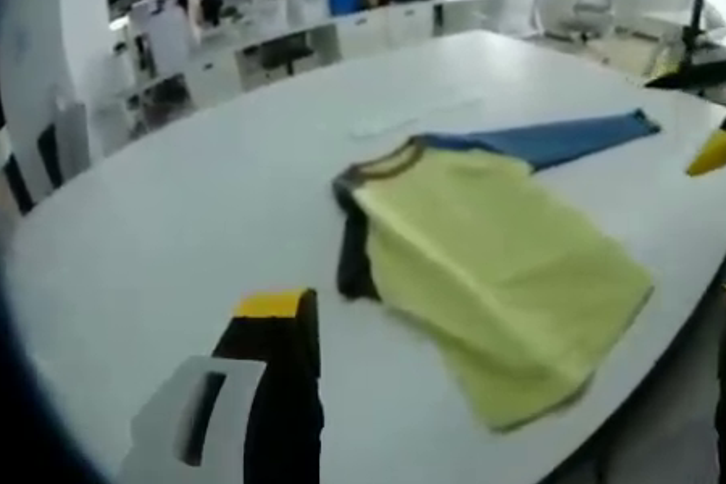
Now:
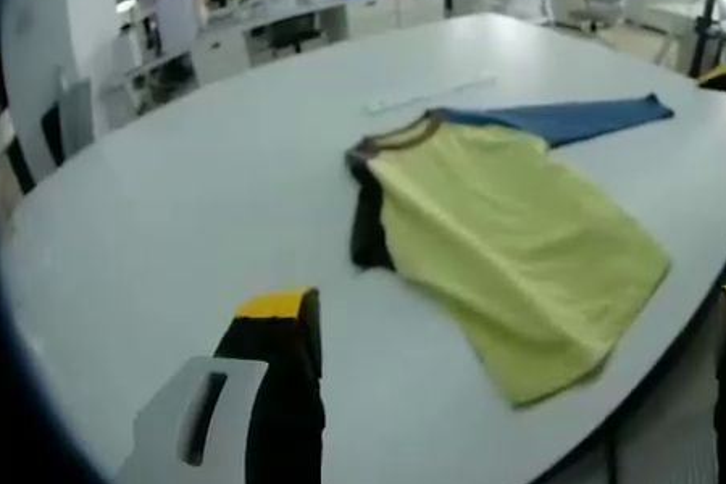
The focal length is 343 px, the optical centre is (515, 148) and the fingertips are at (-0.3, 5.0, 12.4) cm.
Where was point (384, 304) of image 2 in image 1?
[370, 333]
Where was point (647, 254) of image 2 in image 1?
[629, 278]
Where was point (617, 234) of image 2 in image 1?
[598, 259]
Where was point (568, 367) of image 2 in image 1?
[547, 392]
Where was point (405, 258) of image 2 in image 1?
[389, 289]
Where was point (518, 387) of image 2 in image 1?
[497, 412]
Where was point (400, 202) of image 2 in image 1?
[384, 232]
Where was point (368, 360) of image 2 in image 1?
[356, 386]
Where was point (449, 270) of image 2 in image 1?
[431, 300]
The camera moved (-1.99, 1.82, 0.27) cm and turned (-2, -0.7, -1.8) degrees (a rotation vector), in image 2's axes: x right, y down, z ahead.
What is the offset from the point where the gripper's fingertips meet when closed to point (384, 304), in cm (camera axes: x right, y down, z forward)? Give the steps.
Match in image 1: (370, 333)
Lens distortion: too large to triangulate
Estimated depth ~ 27.6 cm
Right of the camera ~ -12.0 cm
Down from the camera ~ 14.3 cm
From the fingertips = (right, down, depth) - fingertips = (-12.0, 14.3, 27.6) - (-0.3, 5.0, 12.4) = (-11.7, 9.3, 15.2) cm
Between the fingers? no
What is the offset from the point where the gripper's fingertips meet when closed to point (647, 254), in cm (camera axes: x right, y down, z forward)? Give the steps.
Match in image 1: (629, 278)
Lens distortion: too large to triangulate
Estimated depth ~ 33.2 cm
Right of the camera ~ 14.0 cm
Down from the camera ~ 11.2 cm
From the fingertips = (right, down, depth) - fingertips = (14.0, 11.2, 33.2) - (-0.3, 5.0, 12.4) = (14.3, 6.2, 20.8) cm
Between the fingers? no
